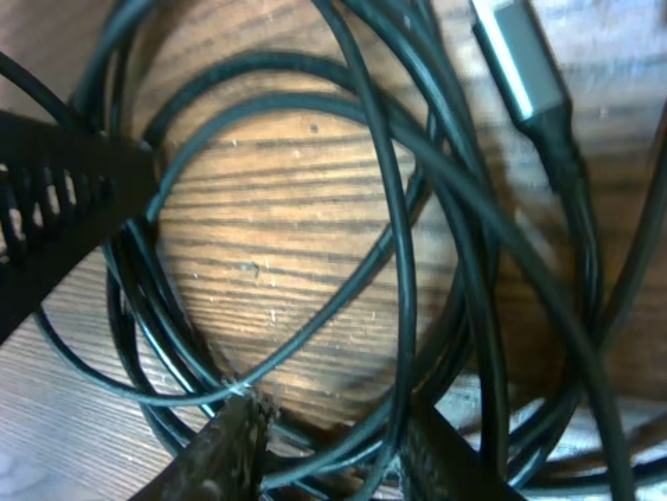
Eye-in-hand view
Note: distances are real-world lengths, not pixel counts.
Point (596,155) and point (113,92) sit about 14.0 cm from each other.
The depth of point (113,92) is 14.6 cm.
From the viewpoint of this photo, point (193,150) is 13.4 cm away.
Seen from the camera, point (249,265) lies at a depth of 13.4 cm.
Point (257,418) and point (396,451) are 4.2 cm apart.
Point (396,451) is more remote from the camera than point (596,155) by 2.3 cm.
